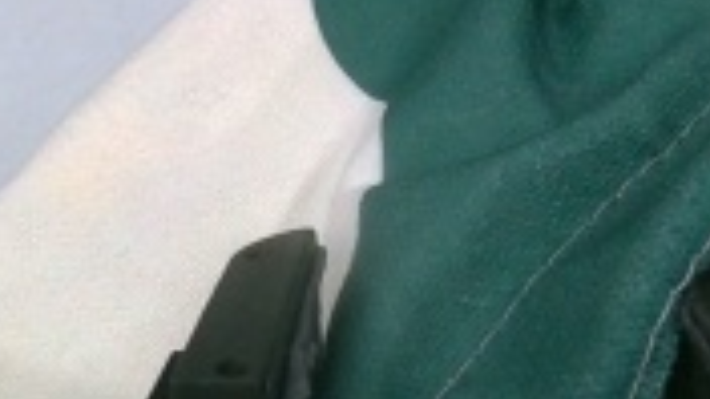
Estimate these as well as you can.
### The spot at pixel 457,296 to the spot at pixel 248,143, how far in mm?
78 millimetres

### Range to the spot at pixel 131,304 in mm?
151 millimetres

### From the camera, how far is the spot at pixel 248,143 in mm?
168 millimetres

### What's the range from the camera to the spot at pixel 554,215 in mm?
104 millimetres

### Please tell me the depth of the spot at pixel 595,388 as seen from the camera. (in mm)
84 millimetres

